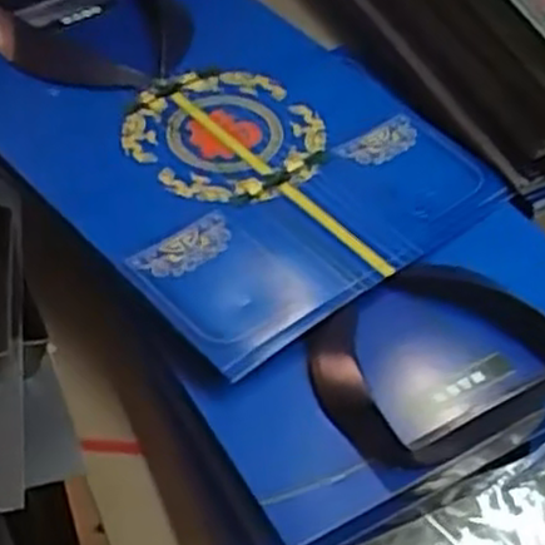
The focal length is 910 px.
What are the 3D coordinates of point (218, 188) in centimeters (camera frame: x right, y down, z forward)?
(-3.8, -6.0, 65.8)

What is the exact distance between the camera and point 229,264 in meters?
0.605

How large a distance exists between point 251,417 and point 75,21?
40.7 cm

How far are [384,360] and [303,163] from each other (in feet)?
0.589

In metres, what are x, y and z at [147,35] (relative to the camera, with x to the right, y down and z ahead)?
(-0.102, -0.193, 0.757)

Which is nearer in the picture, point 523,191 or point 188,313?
point 188,313

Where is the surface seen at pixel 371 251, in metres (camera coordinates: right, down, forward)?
(0.068, -0.014, 0.624)

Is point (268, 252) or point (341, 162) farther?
point (341, 162)

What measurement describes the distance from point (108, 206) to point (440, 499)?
29.7 centimetres

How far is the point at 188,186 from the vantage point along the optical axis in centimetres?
65.5

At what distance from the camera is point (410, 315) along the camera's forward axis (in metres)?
0.589

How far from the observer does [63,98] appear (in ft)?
2.349

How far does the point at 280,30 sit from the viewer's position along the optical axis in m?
0.798

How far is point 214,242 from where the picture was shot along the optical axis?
617 mm

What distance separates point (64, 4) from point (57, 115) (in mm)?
141

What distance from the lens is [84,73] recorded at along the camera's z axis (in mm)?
733

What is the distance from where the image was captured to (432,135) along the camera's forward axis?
0.724 metres

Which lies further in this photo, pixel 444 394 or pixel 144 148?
pixel 144 148

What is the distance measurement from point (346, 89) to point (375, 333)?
0.260 m

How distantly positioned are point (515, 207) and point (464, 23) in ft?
0.518

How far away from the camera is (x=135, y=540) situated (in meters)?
0.580

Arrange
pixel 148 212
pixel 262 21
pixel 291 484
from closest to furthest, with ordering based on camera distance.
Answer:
pixel 291 484 < pixel 148 212 < pixel 262 21

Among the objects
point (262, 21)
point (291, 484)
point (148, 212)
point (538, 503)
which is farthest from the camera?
point (262, 21)
